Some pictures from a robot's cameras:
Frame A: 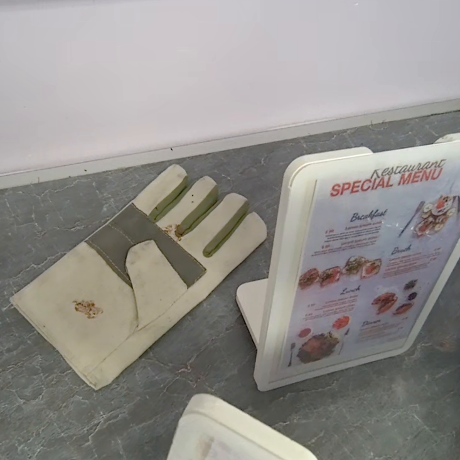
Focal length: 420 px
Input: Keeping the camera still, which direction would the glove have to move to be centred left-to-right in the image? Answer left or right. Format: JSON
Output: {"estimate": "right"}
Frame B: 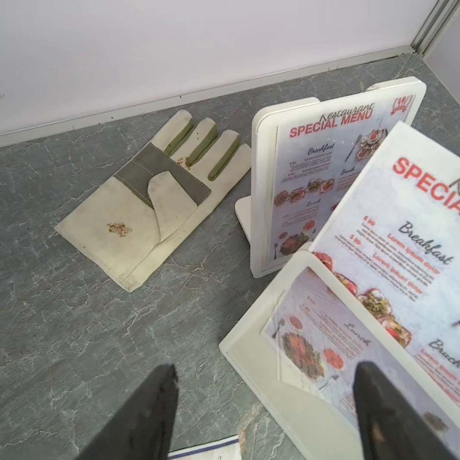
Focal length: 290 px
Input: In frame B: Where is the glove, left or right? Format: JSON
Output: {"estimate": "left"}
